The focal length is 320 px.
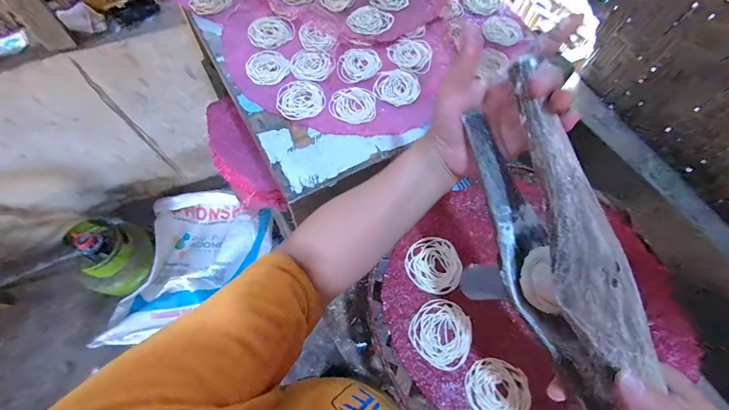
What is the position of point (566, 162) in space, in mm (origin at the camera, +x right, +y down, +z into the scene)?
(140, -29, 227)

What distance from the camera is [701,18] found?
530 millimetres

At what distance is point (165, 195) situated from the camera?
1.332m

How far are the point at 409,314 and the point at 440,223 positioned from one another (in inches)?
5.07

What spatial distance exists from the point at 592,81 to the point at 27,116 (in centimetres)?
139.2

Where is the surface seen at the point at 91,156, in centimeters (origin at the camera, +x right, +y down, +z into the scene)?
(-87.2, -15.4, 102.6)

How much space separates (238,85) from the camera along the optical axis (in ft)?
1.588

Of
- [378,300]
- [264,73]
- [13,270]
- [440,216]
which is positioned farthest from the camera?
[13,270]

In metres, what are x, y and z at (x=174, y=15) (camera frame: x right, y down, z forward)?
(-0.487, -0.487, 0.824)

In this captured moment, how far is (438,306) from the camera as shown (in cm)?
39.6

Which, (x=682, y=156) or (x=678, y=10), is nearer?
(x=678, y=10)

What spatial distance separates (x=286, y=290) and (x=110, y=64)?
3.043ft

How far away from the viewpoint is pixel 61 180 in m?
1.048

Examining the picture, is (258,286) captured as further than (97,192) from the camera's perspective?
No

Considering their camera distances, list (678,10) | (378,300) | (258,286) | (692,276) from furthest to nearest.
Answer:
(692,276), (678,10), (378,300), (258,286)

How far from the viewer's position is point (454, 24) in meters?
0.575

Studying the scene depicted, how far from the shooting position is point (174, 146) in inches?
45.57

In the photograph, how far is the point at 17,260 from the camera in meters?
1.255

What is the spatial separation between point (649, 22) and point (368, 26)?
20.42 inches

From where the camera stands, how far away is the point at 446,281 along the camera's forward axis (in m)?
0.409

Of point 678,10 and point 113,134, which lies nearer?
point 678,10

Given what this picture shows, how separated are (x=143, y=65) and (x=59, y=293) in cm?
108.9

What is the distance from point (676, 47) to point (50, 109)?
140.6cm
